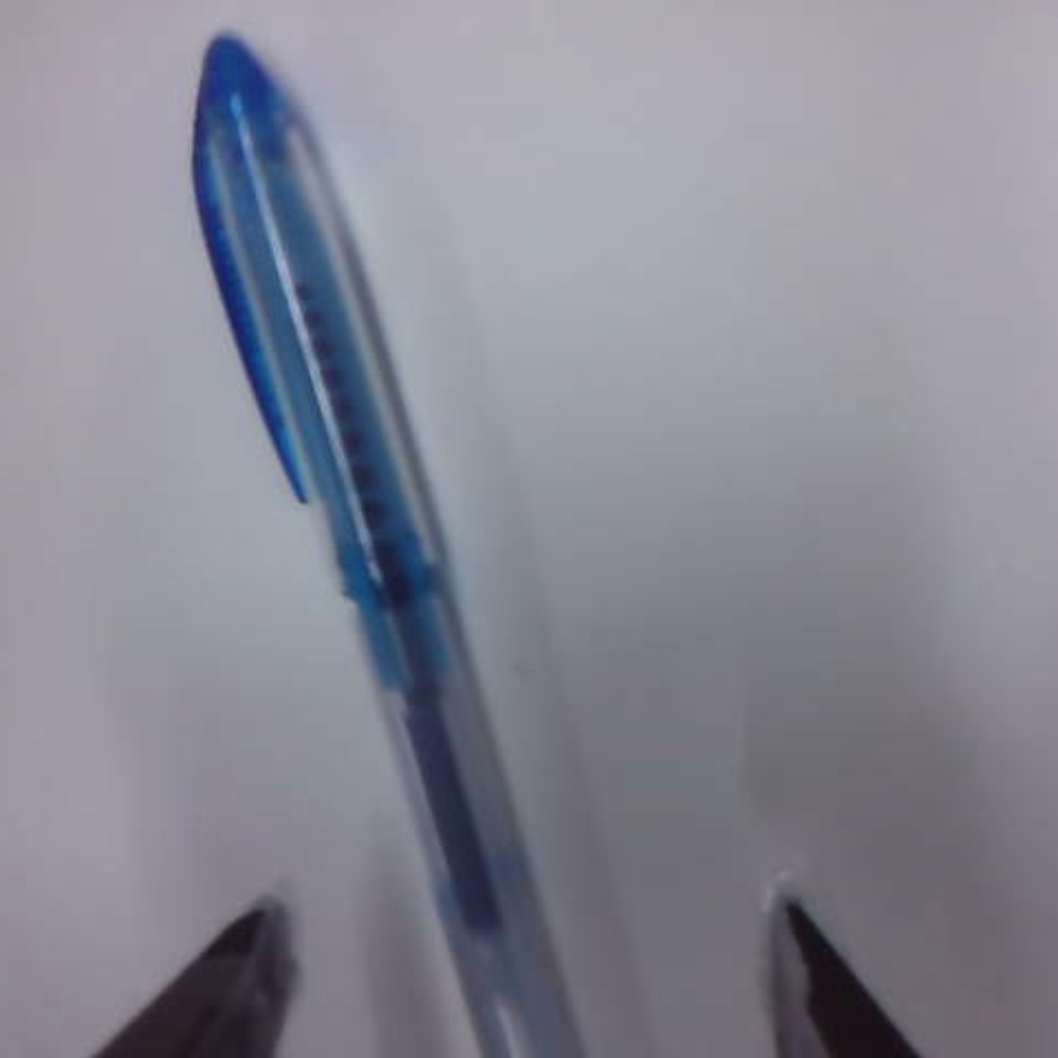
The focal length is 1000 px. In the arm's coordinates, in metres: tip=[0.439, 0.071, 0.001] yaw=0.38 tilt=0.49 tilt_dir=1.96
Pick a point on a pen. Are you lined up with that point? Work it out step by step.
Pen: pixel (336, 463)
Spot straight below the gripper: (543, 780)
Gap right in the image: about -0.026 m
Gap up in the image: about 0.042 m
Image right, in the arm's axes = (cos(yaw), sin(yaw)) = (cos(0.38), sin(0.38)) = (0.929, 0.371)
Image up, in the arm's axes = (-sin(yaw), cos(yaw)) = (-0.371, 0.929)
Move = gap right * image right + gap up * image up = -0.026 * (0.929, 0.371) + 0.042 * (-0.371, 0.929) = (-0.040, 0.029) m
Goal = tip + move = (0.439, 0.071) + (-0.040, 0.029) = (0.399, 0.100) m
Length of the move = sqrt((-0.040)^2 + 0.029^2) = 0.049 m
Lined up (within 0.02 m)? 0.049 >= 0.02, so no
